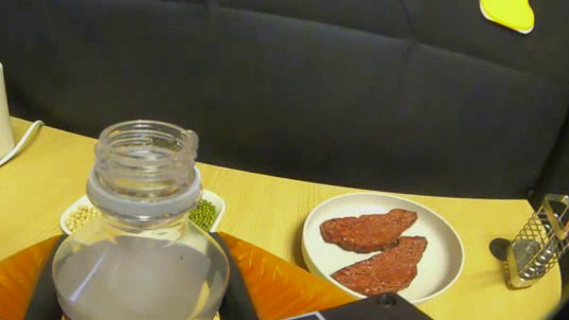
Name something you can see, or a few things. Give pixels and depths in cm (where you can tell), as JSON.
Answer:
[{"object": "open-necked bottle", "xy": [141, 276], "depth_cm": 9.5}, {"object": "white plate", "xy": [443, 249]}, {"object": "small dish", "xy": [212, 210], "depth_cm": 39.0}]

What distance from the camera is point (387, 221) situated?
41.5 centimetres

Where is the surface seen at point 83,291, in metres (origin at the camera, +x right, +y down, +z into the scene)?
(-0.056, 0.051, 0.089)

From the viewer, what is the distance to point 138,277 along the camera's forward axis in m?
0.10

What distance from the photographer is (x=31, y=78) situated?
1.662ft

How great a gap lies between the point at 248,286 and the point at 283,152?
1.530ft

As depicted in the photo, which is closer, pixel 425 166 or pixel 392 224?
pixel 392 224

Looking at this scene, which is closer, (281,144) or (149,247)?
(149,247)

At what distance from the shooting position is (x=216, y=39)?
48.3 centimetres

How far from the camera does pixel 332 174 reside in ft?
1.95

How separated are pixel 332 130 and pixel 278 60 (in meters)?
0.15

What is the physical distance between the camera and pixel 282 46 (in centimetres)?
49.0

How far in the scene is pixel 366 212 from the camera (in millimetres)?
437

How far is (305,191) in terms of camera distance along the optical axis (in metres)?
0.49

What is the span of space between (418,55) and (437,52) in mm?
37

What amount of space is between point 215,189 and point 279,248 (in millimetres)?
139

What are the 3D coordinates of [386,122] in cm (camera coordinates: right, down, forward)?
(17.0, -6.0, 55.3)

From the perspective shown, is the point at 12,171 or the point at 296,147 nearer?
the point at 12,171
